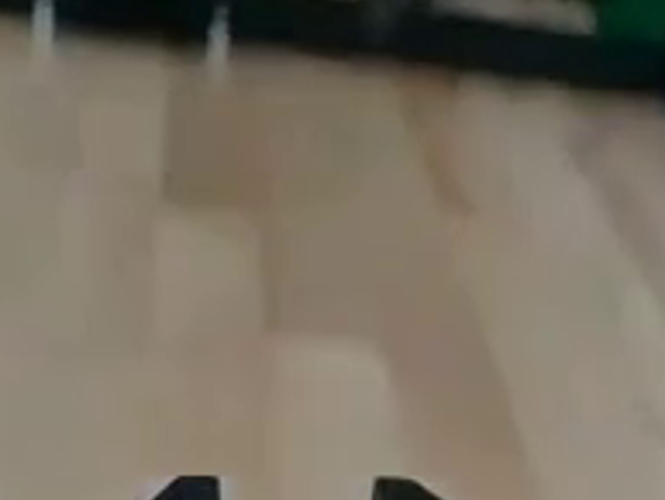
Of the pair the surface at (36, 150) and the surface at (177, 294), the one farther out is the surface at (36, 150).
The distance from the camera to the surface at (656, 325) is 20.6 in.
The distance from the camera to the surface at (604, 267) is 22.2 in.
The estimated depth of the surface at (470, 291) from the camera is 20.4 in.
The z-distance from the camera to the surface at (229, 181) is 22.2 in.
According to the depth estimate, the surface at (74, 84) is 24.6 in from the camera.
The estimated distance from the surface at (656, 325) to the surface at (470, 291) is 3.4 in.
